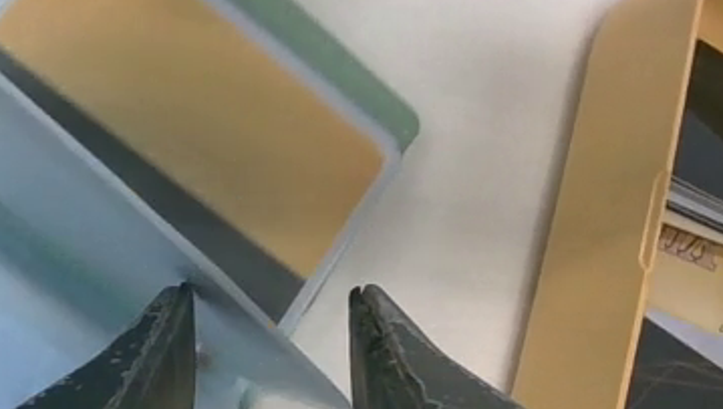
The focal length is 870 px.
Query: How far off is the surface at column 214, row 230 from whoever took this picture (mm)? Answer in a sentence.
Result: From the lens, the surface at column 214, row 230 is about 186 millimeters away.
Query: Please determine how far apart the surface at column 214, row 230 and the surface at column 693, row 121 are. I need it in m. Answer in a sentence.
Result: distance from the surface at column 214, row 230 to the surface at column 693, row 121 is roughly 0.148 meters
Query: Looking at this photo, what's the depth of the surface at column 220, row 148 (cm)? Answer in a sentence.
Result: The depth of the surface at column 220, row 148 is 18.8 centimeters.
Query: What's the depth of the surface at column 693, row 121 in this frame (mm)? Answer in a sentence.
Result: Seen from the camera, the surface at column 693, row 121 lies at a depth of 258 millimeters.
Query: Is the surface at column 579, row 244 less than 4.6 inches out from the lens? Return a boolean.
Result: false
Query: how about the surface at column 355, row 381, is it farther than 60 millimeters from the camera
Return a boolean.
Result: true
